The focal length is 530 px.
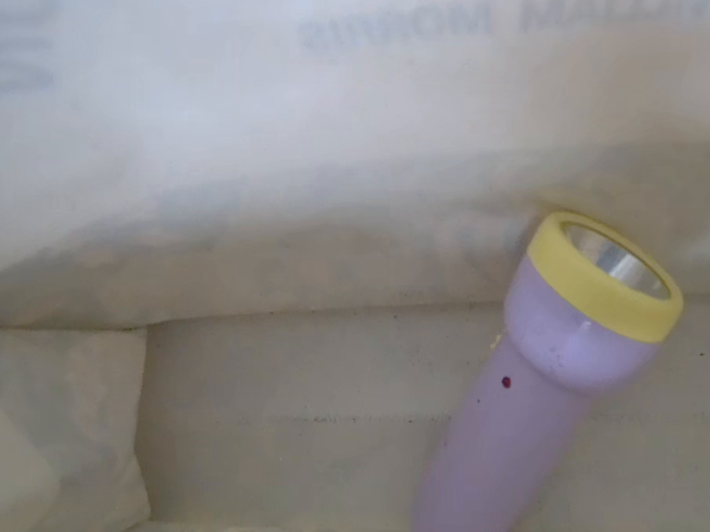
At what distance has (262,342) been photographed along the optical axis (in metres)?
0.219

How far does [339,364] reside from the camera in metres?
0.209

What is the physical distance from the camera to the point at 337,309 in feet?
0.683

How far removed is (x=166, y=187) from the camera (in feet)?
0.472

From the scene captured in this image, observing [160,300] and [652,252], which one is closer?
[652,252]

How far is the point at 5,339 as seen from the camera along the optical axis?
171mm

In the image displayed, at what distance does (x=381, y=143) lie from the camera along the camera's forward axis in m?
0.132

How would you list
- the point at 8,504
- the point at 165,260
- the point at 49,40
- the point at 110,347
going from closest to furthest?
1. the point at 49,40
2. the point at 8,504
3. the point at 165,260
4. the point at 110,347

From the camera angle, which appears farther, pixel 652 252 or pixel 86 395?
pixel 86 395

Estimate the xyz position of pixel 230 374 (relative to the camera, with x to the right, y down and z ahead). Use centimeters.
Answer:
(-4.5, 4.1, 22.1)

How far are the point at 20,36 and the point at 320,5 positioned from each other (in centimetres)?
4.4

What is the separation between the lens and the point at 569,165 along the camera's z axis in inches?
5.18

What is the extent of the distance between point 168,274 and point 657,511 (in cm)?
18.7

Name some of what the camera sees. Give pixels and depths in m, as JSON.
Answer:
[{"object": "lilac flashlight", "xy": [519, 413], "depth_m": 0.147}]

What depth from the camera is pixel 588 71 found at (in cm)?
10.5

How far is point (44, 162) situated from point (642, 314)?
0.135m

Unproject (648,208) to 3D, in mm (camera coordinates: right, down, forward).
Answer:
(85, -16, 141)

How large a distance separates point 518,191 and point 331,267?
6.8 cm
